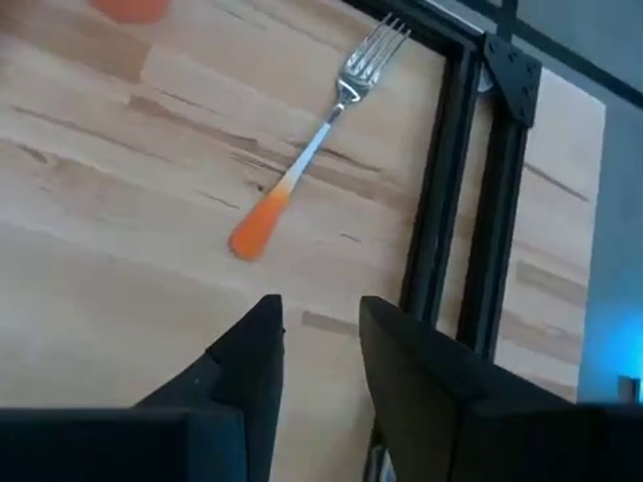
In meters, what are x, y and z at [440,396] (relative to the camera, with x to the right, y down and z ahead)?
(0.018, 0.023, 0.066)

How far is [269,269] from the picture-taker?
0.916 feet

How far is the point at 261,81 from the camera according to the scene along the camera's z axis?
293mm

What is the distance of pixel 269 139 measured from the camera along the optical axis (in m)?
0.290

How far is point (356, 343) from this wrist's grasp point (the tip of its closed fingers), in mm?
198

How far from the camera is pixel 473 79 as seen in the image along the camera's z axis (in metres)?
0.352

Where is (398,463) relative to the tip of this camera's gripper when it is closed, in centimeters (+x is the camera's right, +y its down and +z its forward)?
(1.3, 2.4, -2.6)

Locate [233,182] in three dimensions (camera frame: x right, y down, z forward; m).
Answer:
(-0.057, -0.038, 0.276)

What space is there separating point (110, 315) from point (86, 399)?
1.84 inches

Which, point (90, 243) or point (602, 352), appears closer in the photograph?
point (90, 243)

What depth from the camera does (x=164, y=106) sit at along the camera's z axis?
0.862 feet

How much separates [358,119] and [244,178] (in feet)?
0.331

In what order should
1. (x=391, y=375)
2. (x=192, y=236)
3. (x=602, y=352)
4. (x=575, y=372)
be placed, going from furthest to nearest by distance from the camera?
(x=602, y=352) > (x=575, y=372) > (x=192, y=236) > (x=391, y=375)

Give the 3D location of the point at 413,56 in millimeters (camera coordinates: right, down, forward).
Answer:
(73, -147, 352)

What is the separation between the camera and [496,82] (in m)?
0.358

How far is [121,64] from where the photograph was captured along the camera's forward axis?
25.5 cm

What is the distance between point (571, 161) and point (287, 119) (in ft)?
0.917

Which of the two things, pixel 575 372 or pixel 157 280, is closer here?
pixel 157 280

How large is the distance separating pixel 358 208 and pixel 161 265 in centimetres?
14.1

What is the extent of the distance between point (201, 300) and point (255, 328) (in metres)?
0.187

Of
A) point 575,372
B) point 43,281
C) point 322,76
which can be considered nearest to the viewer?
point 43,281

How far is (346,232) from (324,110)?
0.089m

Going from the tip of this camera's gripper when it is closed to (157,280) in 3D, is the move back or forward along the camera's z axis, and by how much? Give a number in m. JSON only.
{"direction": "forward", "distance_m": 0.139}

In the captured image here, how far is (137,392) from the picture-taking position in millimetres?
237

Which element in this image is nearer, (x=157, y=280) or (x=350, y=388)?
(x=157, y=280)

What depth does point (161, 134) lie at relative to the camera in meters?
0.260

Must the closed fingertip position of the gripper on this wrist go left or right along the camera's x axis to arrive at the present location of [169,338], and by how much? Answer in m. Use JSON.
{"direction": "left", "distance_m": 0.091}
